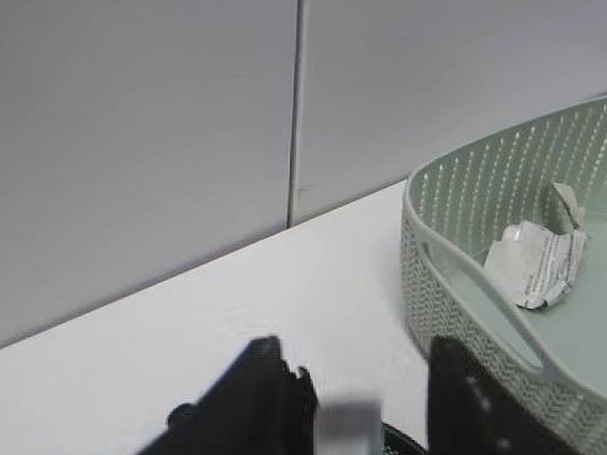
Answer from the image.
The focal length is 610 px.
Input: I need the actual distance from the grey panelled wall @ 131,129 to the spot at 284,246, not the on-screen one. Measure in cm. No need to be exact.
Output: Best guess: 12 cm.
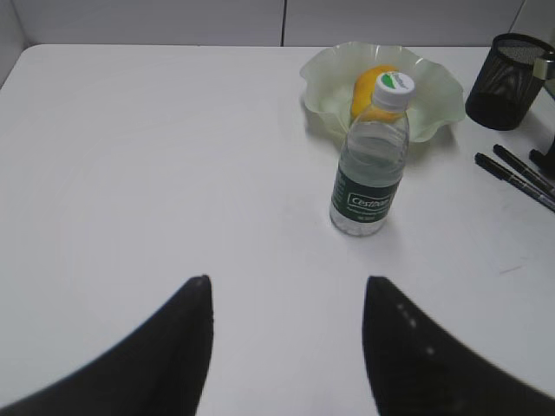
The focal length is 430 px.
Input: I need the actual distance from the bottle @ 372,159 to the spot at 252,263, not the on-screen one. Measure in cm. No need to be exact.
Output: Best guess: 15 cm.
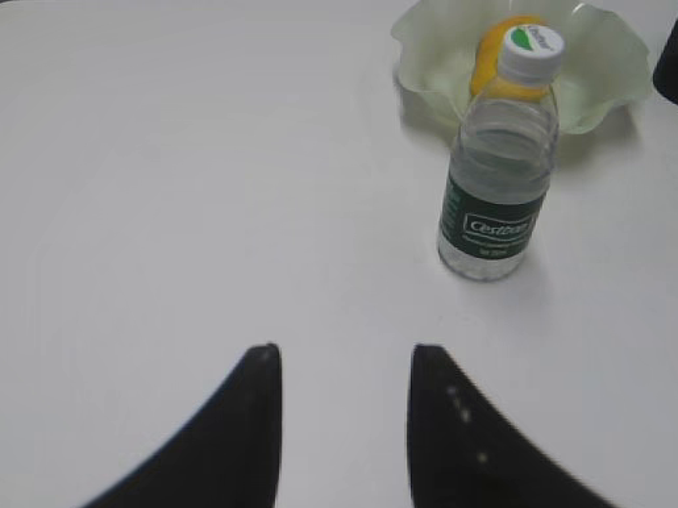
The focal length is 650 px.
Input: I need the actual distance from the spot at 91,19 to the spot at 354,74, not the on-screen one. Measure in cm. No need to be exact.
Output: Best guess: 28 cm.
